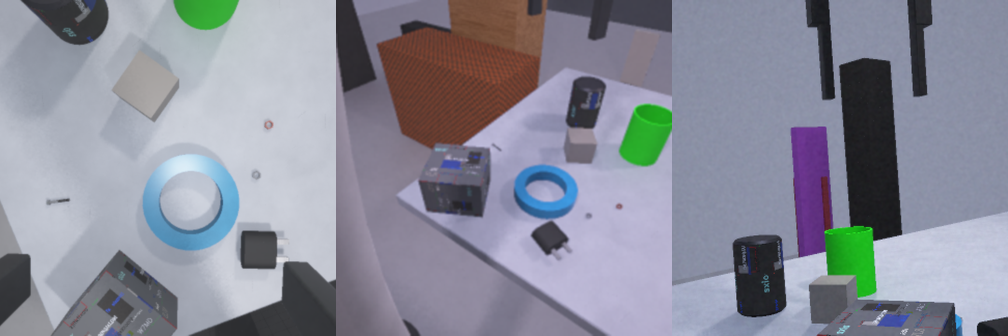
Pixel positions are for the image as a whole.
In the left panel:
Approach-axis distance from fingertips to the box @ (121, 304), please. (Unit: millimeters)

205 millimeters

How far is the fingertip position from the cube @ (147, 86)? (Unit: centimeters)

26.8 centimeters

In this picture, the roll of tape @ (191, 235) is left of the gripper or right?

Right

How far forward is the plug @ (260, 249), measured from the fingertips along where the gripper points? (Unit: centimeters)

26.2 centimeters

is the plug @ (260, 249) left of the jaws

No

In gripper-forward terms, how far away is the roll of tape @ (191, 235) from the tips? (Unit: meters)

0.263 meters

